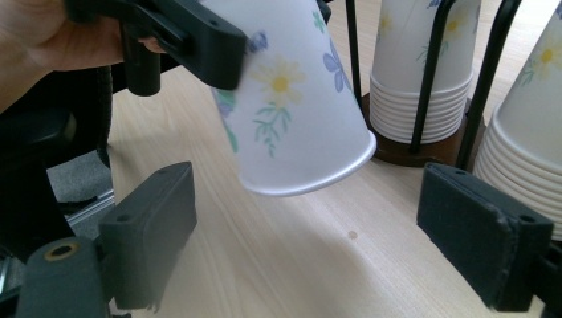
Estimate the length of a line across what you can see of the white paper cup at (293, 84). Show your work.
Physical span ≈ 5.4 cm
Edges: (219, 107), (342, 69)
Span in the image = sqrt((342 - 219)^2 + (107 - 69)^2) = 129 px
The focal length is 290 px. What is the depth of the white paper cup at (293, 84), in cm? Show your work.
Depth = focal length * physical span / span in the image = 290 * 5.4 / 129 = 12.1 cm
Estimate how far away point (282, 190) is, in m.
0.13
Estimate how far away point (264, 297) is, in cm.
17.9
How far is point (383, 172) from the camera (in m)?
0.23
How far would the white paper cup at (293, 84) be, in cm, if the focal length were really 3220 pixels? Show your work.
Depth = focal length * physical span / span in the image = 3220 * 5.4 / 129 = 134.8 cm
